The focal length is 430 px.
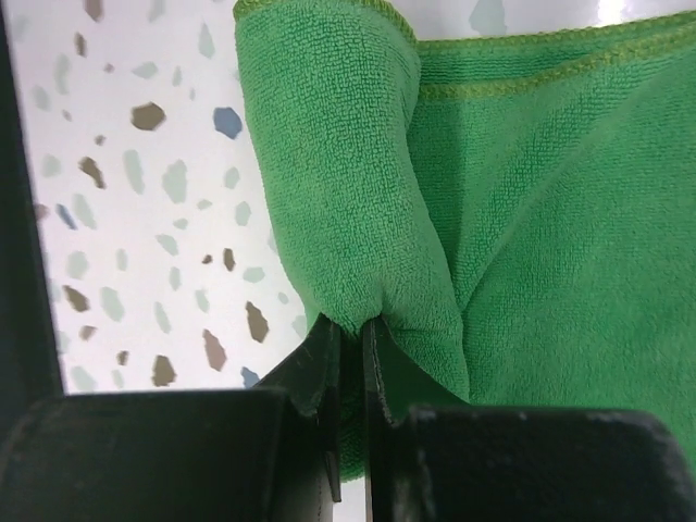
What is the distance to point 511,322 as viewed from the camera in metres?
0.144

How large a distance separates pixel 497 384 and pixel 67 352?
242 millimetres

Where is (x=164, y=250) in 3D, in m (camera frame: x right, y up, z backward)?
(-0.094, 0.008, -0.208)

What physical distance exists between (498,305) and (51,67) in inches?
9.59

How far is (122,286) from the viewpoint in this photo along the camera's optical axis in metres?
0.224

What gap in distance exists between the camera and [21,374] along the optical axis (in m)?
0.265

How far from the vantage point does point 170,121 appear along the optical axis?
0.194m

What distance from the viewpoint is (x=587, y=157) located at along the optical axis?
131 mm

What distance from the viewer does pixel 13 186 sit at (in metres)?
0.239

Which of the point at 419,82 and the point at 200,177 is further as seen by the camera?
the point at 200,177

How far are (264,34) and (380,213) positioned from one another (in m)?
0.057

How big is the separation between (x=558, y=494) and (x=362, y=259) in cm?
9.1

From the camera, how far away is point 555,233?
0.137 m

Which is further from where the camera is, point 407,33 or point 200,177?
point 200,177

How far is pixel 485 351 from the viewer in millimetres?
147

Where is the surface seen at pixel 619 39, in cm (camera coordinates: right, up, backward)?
(7.8, 6.8, -12.5)

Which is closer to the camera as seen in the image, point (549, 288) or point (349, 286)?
point (349, 286)

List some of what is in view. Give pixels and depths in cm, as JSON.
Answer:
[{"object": "green towel", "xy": [326, 163], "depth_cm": 11.5}]
